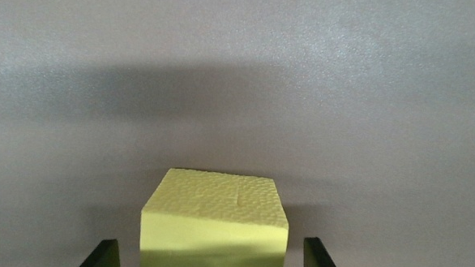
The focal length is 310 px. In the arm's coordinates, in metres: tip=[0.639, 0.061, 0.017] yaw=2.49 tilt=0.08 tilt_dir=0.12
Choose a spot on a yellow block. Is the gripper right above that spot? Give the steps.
Yellow block: at (216, 228)
Where the gripper would land: (212, 242)
Offset right in the picture ≈ 0.007 m
Offset up in the picture ≈ 0.028 m
Picture right, in the arm's axes = (cos(yaw), sin(yaw)) = (cos(2.49), sin(2.49)) = (-0.795, 0.606)
Picture up, in the arm's axes = (-sin(yaw), cos(yaw)) = (-0.606, -0.795)
Move = offset right · picture right + offset up · picture up = 0.007 · (-0.795, 0.606) + 0.028 · (-0.606, -0.795) = (-0.023, -0.018) m
Goal = tip + move = (0.639, 0.061) + (-0.023, -0.018) = (0.616, 0.043) m
Distance to move = √((-0.023)² + (-0.018)²) = 0.029 m
Lined up (within 0.02 m)? 0.029 ≥ 0.02, so no
